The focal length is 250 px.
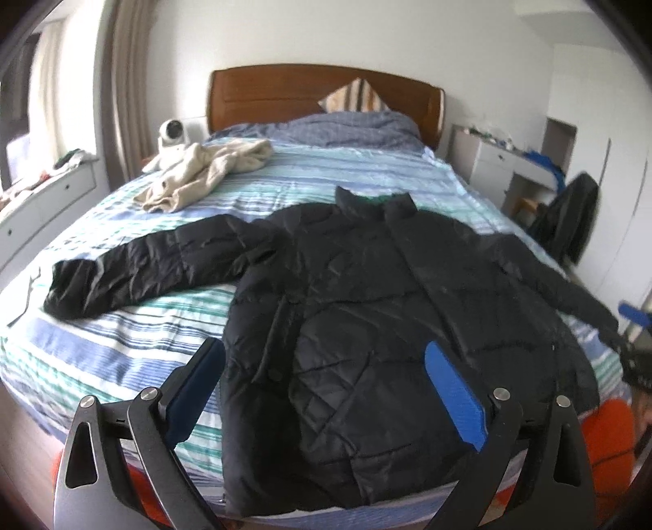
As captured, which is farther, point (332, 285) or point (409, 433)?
point (332, 285)

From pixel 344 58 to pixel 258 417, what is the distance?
2058mm

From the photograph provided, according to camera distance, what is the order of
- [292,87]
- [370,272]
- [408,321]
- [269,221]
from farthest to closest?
[292,87] > [269,221] > [370,272] > [408,321]

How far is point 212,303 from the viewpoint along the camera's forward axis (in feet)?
1.084

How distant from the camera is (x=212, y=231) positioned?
1.352 ft

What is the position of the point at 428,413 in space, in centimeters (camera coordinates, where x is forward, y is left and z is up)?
(18.6, -9.3, -12.6)

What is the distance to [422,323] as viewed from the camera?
11.10 inches

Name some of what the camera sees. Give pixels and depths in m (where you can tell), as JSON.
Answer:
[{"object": "white dresser", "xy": [45, 200]}, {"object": "striped pillow", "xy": [355, 98], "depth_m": 1.425}, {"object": "striped bed", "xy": [122, 338], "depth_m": 0.253}, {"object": "black quilted jacket", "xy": [367, 310], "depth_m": 0.297}, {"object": "beige garment", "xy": [204, 175]}, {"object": "wooden headboard", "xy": [285, 98], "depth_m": 1.483}]

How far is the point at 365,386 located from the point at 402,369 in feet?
0.133

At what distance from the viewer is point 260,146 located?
3.068 ft

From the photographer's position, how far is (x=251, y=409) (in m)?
0.181

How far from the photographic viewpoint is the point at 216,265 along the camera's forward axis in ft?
1.164

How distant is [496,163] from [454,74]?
0.821m

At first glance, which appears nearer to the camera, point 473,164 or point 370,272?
point 370,272

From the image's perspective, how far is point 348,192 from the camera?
0.621 meters

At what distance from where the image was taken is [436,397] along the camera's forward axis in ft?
0.654

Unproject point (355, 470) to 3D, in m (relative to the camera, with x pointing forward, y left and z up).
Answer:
(0.148, -0.024, -0.151)

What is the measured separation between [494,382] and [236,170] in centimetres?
91.8
